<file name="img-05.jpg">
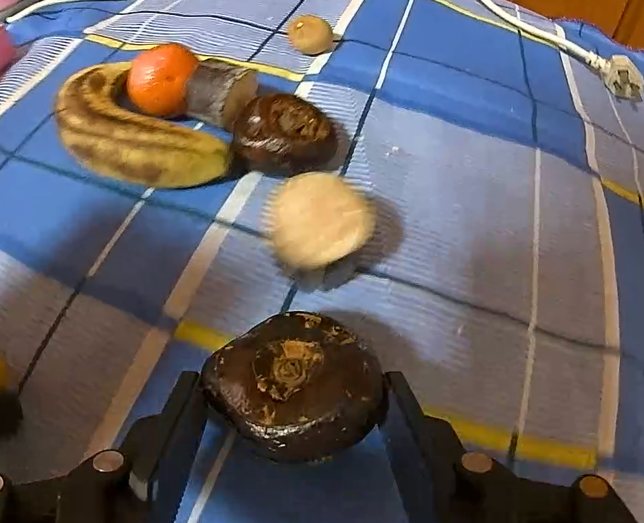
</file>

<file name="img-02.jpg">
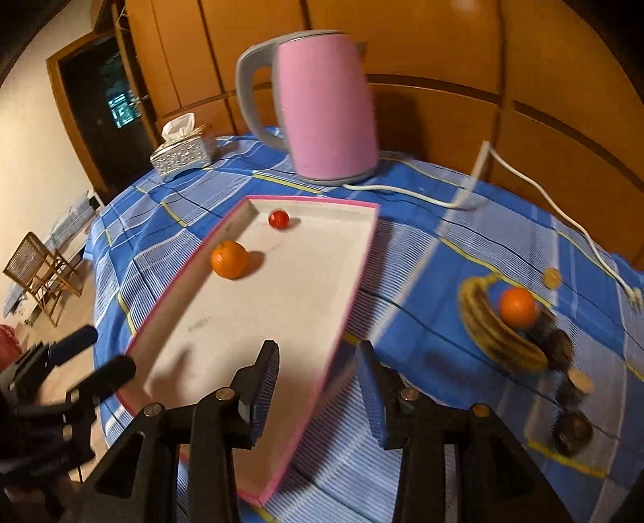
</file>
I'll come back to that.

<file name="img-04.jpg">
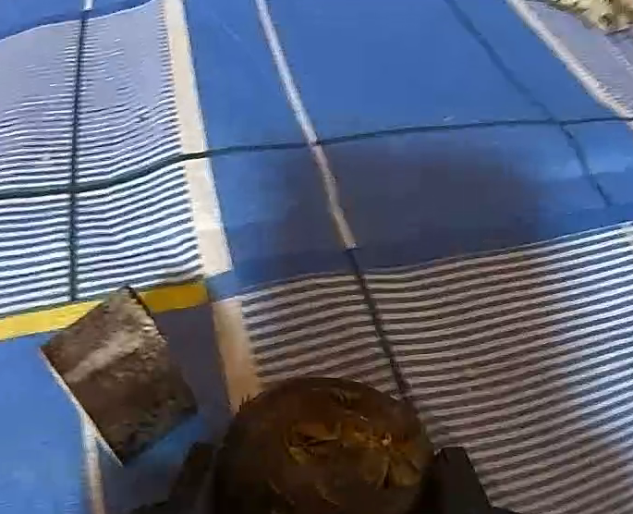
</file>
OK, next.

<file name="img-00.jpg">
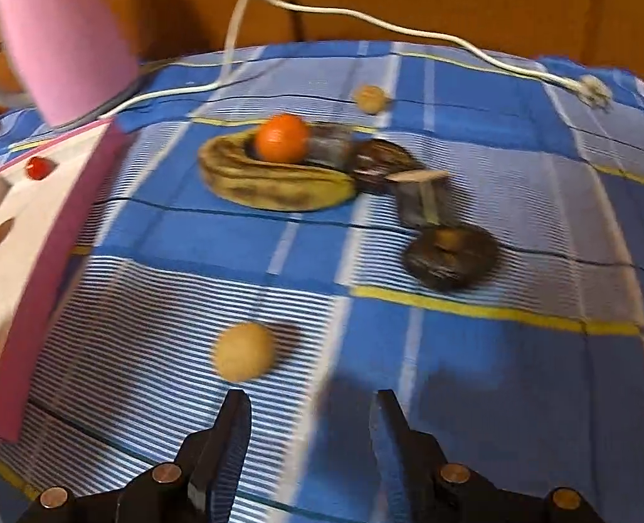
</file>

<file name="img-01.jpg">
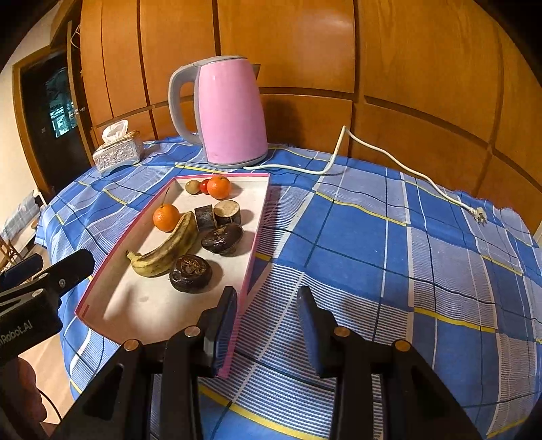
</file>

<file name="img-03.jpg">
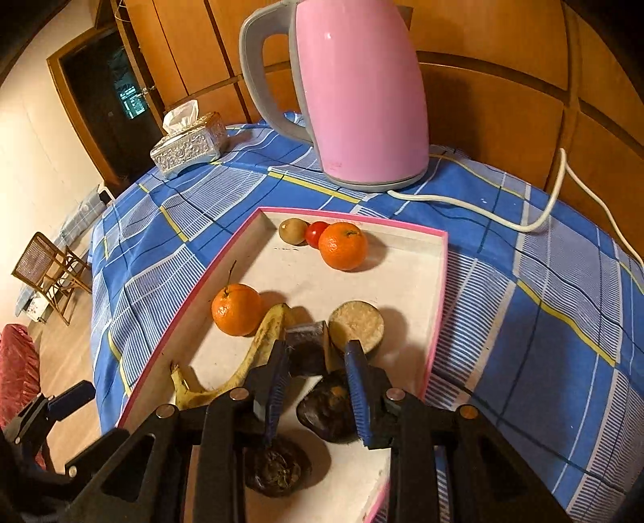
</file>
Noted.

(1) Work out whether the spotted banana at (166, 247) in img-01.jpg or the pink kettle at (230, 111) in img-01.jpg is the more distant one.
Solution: The pink kettle.
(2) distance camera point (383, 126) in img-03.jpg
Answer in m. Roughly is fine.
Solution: About 0.20 m.
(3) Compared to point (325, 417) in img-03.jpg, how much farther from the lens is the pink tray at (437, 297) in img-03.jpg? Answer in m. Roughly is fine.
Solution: About 0.04 m.
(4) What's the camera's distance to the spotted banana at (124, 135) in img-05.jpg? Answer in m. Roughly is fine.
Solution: About 0.15 m.
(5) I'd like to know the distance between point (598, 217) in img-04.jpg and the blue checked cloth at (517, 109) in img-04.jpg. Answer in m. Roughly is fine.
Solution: About 0.06 m.
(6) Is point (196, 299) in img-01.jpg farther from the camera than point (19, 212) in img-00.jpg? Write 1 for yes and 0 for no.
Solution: 0
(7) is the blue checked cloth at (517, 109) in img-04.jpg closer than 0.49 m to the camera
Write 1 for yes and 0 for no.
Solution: 1
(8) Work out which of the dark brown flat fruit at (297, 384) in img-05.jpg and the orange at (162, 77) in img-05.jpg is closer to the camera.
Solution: The dark brown flat fruit.
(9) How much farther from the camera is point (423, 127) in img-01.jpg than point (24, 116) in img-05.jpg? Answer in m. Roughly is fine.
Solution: 0.14 m.
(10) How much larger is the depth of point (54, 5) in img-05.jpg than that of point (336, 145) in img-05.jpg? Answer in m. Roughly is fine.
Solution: About 0.09 m.
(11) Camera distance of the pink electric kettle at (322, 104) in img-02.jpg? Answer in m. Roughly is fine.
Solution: About 0.26 m.
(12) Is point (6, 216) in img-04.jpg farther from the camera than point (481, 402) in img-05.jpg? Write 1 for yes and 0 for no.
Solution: 1
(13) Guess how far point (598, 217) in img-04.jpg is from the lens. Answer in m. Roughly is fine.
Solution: About 0.17 m.
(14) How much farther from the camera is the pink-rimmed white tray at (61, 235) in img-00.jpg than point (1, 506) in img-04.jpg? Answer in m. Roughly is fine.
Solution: 0.11 m.
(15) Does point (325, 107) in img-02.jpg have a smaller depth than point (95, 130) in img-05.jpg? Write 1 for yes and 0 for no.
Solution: 0
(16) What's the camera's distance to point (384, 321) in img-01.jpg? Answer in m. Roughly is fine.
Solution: About 0.18 m.
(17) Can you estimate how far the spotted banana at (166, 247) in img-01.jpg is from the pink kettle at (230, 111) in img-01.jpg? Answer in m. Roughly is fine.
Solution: About 0.28 m.
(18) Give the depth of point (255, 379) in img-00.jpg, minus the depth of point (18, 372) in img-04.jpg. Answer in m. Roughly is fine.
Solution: 0.04 m.
